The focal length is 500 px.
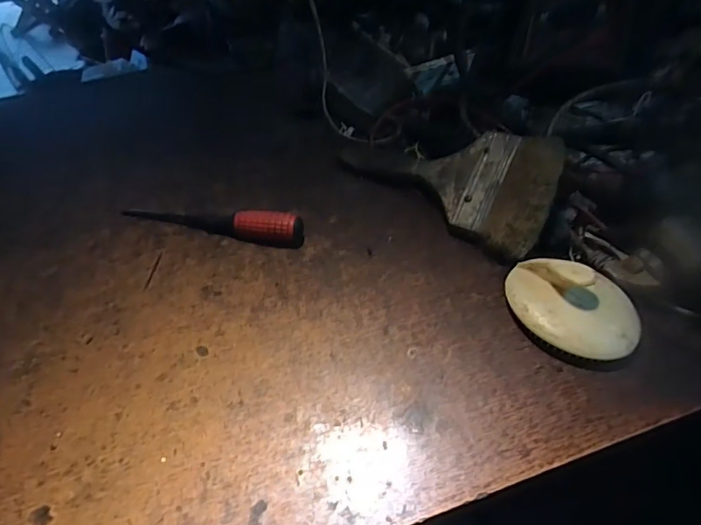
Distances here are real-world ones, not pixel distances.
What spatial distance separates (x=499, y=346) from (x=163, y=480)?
0.232 metres

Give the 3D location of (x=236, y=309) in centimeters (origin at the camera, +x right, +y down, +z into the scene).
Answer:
(-8.6, 3.6, 37.7)

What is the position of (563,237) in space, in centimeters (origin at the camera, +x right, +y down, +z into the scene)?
(17.1, -2.0, 39.9)

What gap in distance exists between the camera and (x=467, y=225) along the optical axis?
0.410m

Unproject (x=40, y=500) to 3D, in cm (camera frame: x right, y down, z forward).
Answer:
(-17.8, 13.7, 28.6)

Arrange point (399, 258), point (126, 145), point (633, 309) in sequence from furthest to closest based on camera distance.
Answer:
point (126, 145) → point (399, 258) → point (633, 309)

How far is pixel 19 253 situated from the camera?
42.3 centimetres

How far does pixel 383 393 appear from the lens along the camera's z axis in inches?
12.82

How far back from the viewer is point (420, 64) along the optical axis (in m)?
0.550

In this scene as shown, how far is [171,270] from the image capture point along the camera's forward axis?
0.408 m

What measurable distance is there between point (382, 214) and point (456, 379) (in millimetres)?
173

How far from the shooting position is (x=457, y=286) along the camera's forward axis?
0.387 m

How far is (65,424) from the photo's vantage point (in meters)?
0.318

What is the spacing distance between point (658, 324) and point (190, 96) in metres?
0.552

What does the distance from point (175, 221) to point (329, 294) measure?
0.544ft

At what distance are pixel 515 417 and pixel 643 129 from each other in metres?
0.321

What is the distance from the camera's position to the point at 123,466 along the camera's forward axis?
0.299 metres

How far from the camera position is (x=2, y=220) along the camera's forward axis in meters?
0.456

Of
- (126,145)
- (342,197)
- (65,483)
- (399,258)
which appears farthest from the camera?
(126,145)

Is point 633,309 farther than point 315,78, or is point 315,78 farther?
point 315,78

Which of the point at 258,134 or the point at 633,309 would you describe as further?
the point at 258,134
